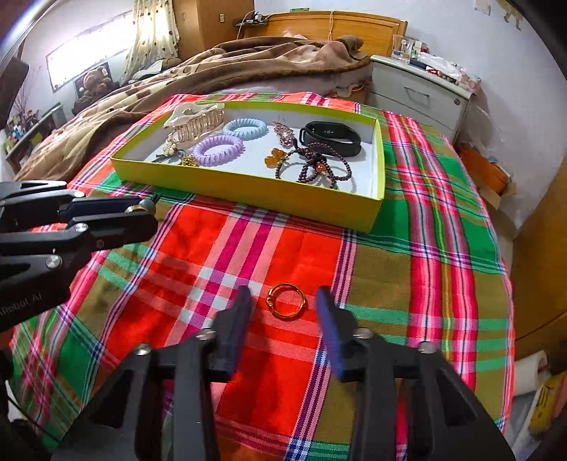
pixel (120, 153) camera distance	19.5cm.
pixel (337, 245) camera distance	14.5cm.
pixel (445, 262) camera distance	13.4cm.
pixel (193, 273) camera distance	13.6cm.
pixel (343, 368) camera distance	6.4cm.
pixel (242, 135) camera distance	22.8cm.
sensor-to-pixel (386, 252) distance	14.2cm.
